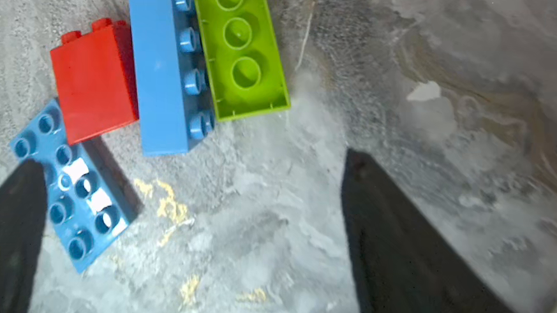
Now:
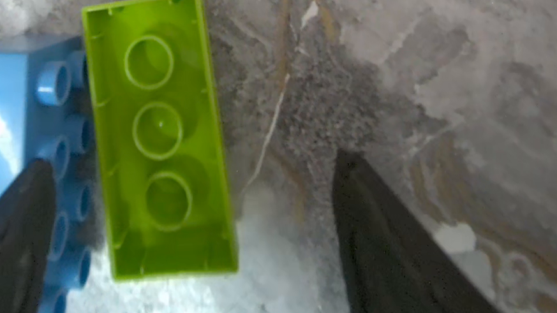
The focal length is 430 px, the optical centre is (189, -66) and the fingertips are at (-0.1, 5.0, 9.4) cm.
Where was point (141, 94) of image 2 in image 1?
[226, 13]
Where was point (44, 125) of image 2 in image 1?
[182, 22]
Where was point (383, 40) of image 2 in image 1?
out of view
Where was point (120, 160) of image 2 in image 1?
[217, 52]
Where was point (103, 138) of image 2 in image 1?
[206, 40]
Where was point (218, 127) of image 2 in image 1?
[273, 34]
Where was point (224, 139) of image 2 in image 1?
[277, 42]
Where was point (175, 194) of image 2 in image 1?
[250, 69]
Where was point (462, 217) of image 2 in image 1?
[430, 77]
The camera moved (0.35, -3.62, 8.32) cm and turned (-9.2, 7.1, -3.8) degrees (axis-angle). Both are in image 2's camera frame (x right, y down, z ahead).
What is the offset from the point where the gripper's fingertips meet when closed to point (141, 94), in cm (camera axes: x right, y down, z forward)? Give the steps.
In image 1: (226, 13)
Lens distortion: small
Corrected for the turn = (226, 13) rotated by (9.2, -7.1, 3.8) degrees = (169, -57)
Parallax in y = -57 − 94 = -151 px
Pixels from centre = -57 − (-66) = 9 px
Depth = (focal length × move down − pixels from centre × move ahead) ÷ parallax = (430 × (-3.62) − 9 × 8.32) ÷ (-151) = (-1556.6 − 74.88) ÷ (-151) = -1631.48 ÷ (-151) = 10.8 cm
Right of the camera ≈ -1.2 cm
Down from the camera ≈ 3.8 cm
Offset = (right, down, depth) − fingertips = (-1.2, 3.8, 10.8) − (-0.1, 5.0, 9.4) = (-1.1, -1.2, 1.4) cm
Would closing now pinch that exact spot? no
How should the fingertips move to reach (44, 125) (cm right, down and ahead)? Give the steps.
In image 1: (182, 22)
Lens distortion: small
Corrected for the turn = (182, 22) rotated by (9.2, -7.1, 3.8) degrees = (125, -50)
Parallax in y = -50 − 125 = -175 px
Pixels from centre = -50 − (-66) = 16 px
Depth = (focal length × move down − pixels from centre × move ahead) ÷ parallax = (430 × (-3.62) − 16 × 8.32) ÷ (-175) = (-1556.6 − 133.12) ÷ (-175) = -1689.72 ÷ (-175) = 9.7 cm
Right of the camera ≈ -3.2 cm
Down from the camera ≈ 4.0 cm
Offset = (right, down, depth) − fingertips = (-3.2, 4.0, 9.7) − (-0.1, 5.0, 9.4) = (-3.1, -1.0, 0.3) cm
Would closing now pinch that exact spot? maybe
